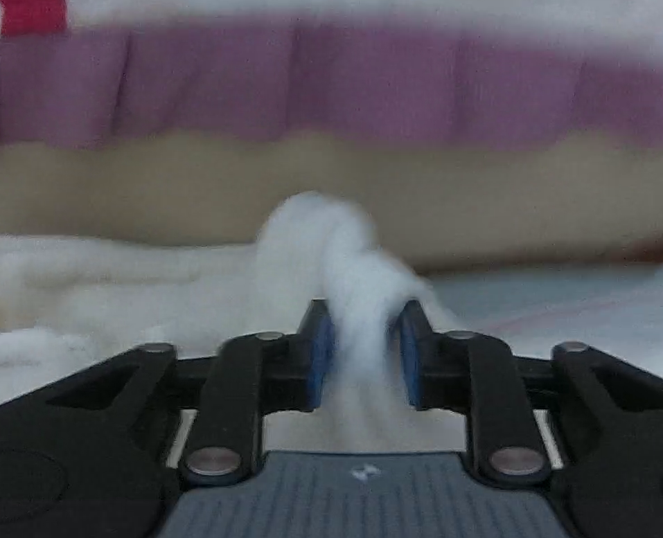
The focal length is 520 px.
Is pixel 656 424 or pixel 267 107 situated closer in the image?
pixel 656 424

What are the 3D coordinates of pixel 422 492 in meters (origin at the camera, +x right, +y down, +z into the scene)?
(0.011, 0.028, 0.060)

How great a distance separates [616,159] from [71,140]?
0.265 meters

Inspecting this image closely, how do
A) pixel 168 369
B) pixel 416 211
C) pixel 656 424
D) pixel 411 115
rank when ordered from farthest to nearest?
pixel 416 211
pixel 411 115
pixel 168 369
pixel 656 424

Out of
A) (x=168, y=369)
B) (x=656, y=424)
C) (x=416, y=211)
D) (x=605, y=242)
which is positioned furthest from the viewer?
(x=605, y=242)

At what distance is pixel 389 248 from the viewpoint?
0.254 m

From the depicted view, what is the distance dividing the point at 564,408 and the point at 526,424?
0.059 ft

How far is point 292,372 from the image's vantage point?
0.323ft

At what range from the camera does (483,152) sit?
227 mm

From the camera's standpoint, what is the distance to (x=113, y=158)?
198mm

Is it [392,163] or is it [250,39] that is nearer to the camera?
[250,39]

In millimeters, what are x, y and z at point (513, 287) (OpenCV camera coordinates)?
(94, 11, 259)

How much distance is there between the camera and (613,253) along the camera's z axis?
279mm

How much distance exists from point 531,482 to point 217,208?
0.613 feet

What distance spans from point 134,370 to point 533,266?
233 mm

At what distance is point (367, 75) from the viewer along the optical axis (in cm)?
19.3

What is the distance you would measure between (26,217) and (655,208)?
13.67 inches

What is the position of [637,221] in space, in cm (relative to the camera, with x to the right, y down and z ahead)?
(18.7, -2.4, 28.0)

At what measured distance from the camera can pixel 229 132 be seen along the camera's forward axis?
0.656 feet

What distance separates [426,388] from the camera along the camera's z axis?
0.102 meters

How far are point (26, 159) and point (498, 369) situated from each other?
19.9 cm

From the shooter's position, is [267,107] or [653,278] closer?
[267,107]

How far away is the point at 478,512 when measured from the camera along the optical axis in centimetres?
5.6
